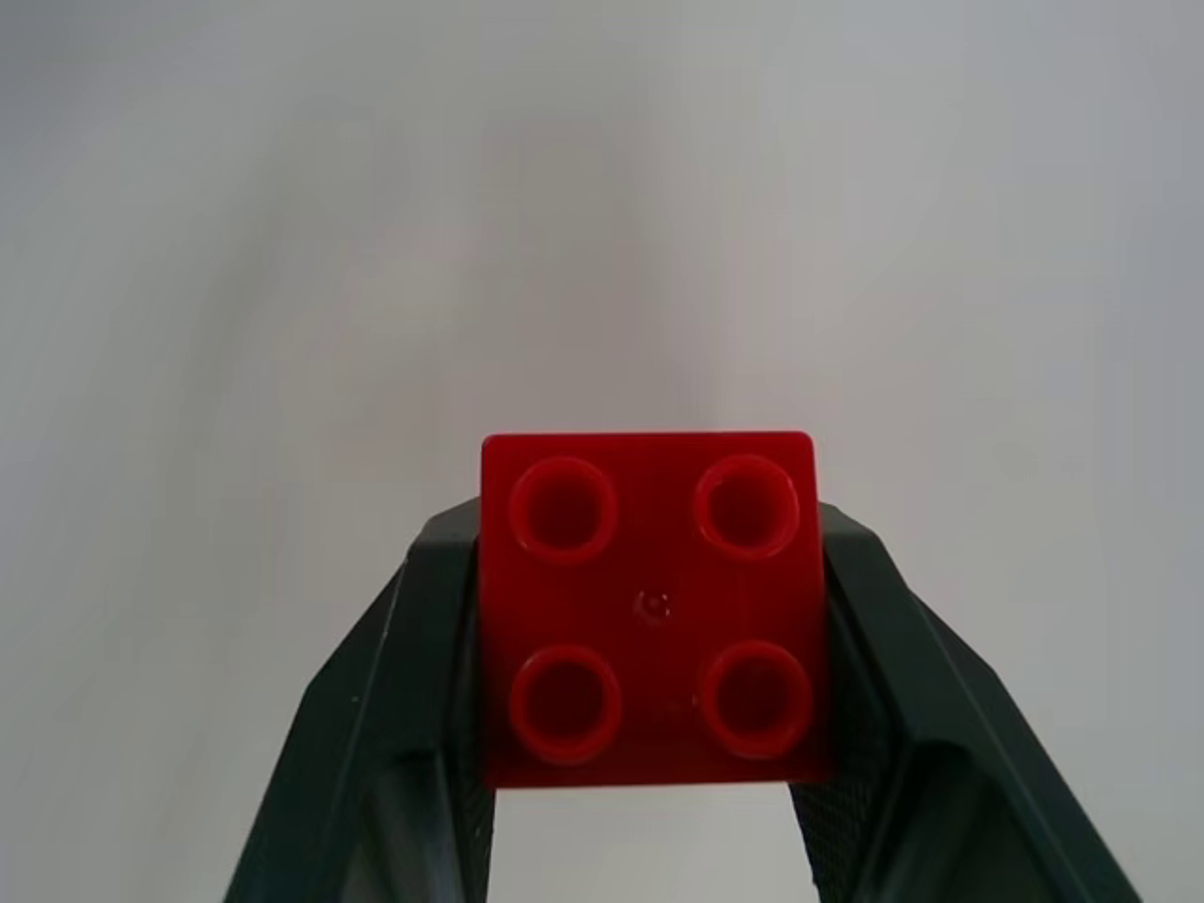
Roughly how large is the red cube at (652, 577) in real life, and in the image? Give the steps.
Real size ≈ 3.2 cm
Opposite edges: (650, 434), (656, 782)
Apparent size = √((656 - 650)² + (782 - 434)²) = 348 px
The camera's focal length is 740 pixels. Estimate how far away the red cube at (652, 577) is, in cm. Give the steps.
Depth = focal length · real size / apparent size = 740 · 3.2 / 348 = 6.8 cm
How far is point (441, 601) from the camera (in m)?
0.068
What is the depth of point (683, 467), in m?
0.071
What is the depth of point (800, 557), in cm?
6.9
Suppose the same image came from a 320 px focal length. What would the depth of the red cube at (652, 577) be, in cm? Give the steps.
Depth = focal length · real size / apparent size = 320 · 3.2 / 348 = 2.9 cm
